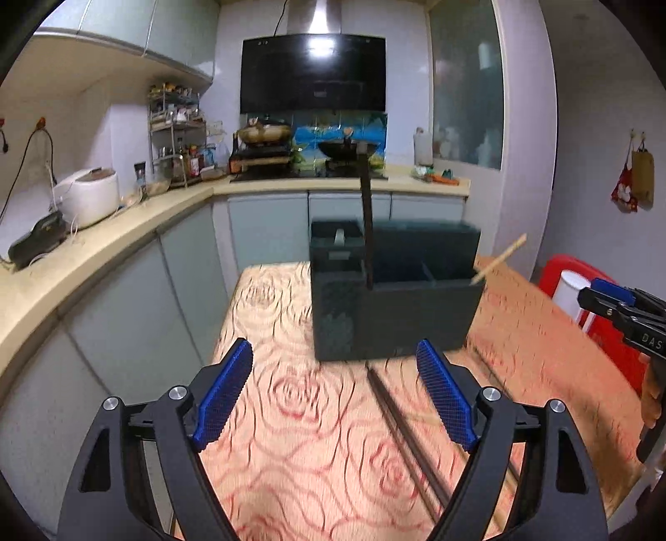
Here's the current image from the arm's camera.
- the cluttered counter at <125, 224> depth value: 559 mm
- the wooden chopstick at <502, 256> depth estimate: 253 mm
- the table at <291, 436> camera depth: 221 mm
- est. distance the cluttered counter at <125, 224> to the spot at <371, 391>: 762 mm
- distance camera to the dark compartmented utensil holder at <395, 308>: 273 mm
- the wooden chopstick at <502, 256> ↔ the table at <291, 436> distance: 305 mm
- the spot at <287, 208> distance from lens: 1079 mm
